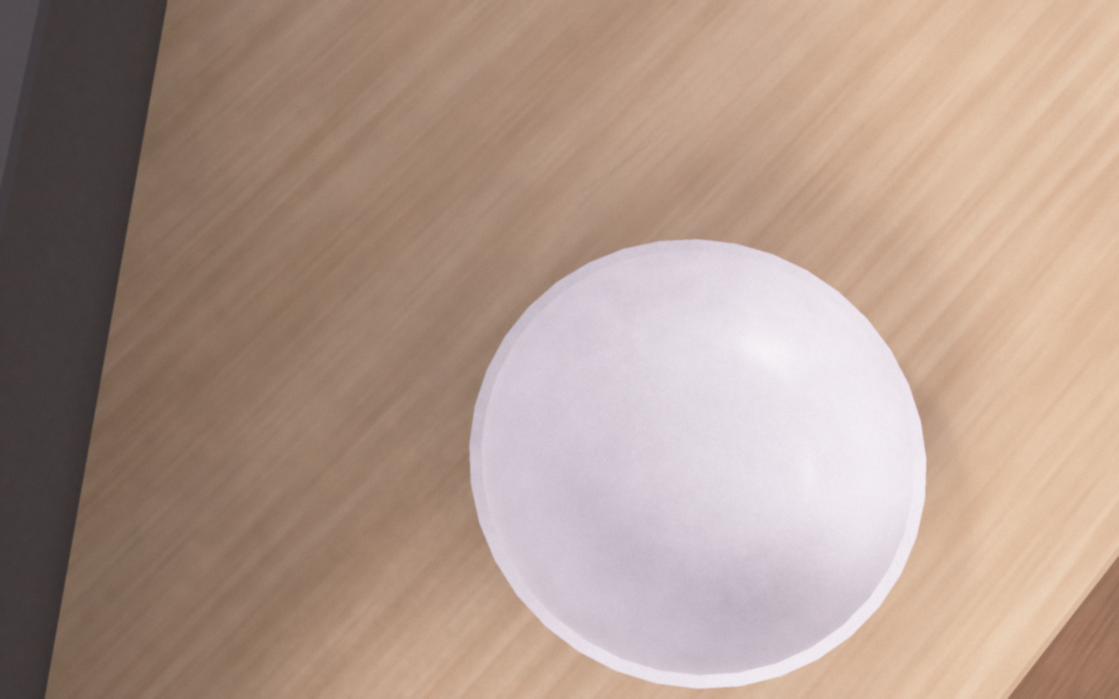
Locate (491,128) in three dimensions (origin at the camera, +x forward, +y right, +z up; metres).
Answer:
(0.384, -0.020, 0.066)

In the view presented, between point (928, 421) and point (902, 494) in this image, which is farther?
point (928, 421)

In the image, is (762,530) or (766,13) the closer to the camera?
(762,530)

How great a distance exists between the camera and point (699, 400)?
1.169ft

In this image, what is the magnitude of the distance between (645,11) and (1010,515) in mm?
184

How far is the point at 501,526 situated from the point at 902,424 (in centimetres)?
10.5

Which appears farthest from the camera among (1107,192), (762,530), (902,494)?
(1107,192)

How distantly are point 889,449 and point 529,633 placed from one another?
106 mm

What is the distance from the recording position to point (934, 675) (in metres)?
0.34

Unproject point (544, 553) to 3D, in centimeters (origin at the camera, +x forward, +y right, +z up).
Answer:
(33.4, -0.4, -5.3)

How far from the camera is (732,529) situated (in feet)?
1.14

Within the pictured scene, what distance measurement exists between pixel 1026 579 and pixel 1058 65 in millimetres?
158

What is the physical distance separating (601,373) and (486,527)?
0.203ft

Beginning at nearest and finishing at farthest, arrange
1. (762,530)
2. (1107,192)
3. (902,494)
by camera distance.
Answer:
(902,494) → (762,530) → (1107,192)

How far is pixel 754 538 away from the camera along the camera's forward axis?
1.134 feet

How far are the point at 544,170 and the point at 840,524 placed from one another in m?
0.13

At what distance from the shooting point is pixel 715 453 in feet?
1.16

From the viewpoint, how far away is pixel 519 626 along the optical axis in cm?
34.2

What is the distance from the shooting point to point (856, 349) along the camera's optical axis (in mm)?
338

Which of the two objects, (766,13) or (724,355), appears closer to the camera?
(724,355)

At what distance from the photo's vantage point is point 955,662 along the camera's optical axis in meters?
0.34

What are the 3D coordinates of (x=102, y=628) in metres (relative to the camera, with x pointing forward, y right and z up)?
(0.339, -0.121, -0.074)

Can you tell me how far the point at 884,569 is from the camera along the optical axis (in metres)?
0.32
